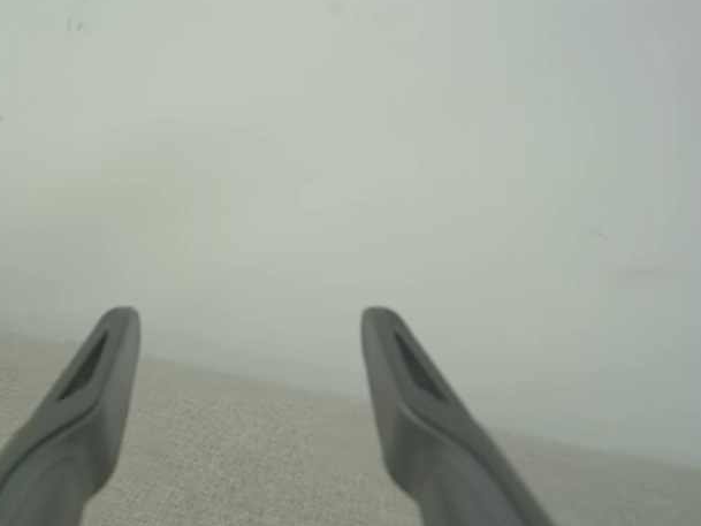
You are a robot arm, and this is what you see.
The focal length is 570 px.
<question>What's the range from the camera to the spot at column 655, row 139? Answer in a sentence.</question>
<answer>The spot at column 655, row 139 has a depth from the camera of 49.0 cm.</answer>
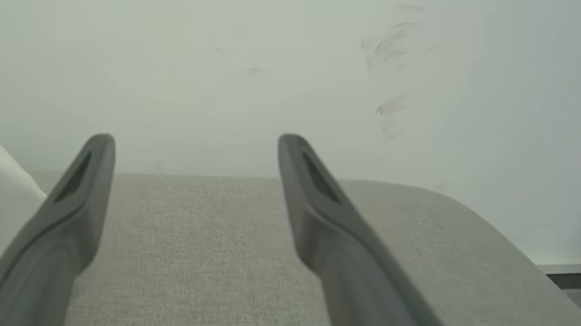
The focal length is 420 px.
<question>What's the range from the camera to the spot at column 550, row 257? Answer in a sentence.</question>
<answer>The spot at column 550, row 257 has a depth from the camera of 89.3 cm.</answer>
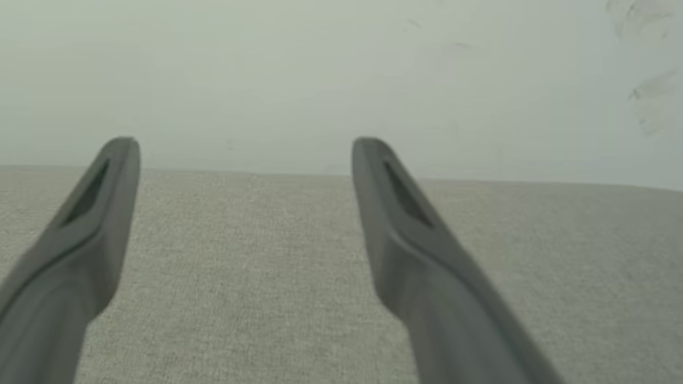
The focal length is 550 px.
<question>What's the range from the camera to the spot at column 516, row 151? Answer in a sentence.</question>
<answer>The spot at column 516, row 151 has a depth from the camera of 68.2 cm.</answer>
